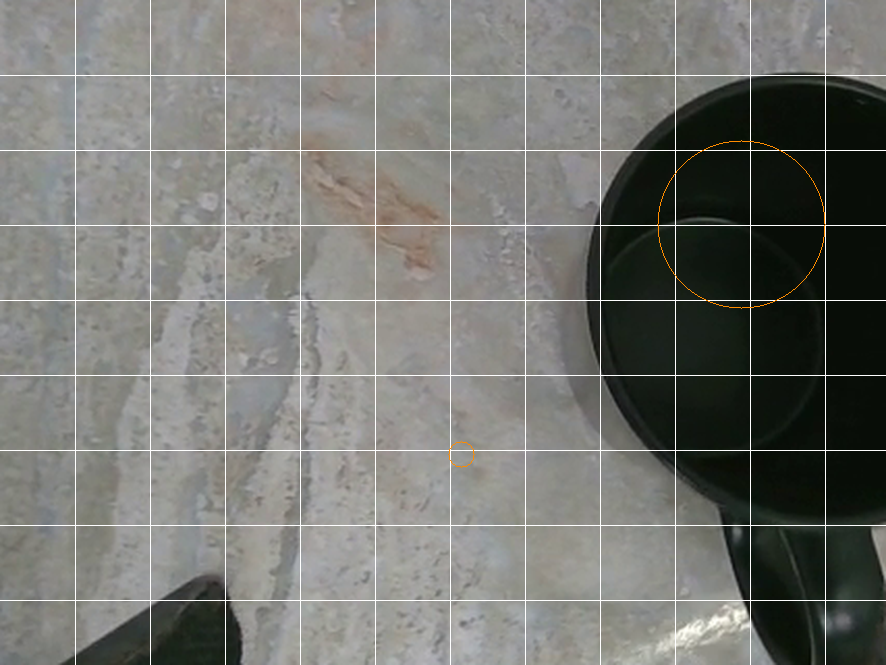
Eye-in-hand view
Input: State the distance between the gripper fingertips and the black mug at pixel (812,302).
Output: 164 millimetres.
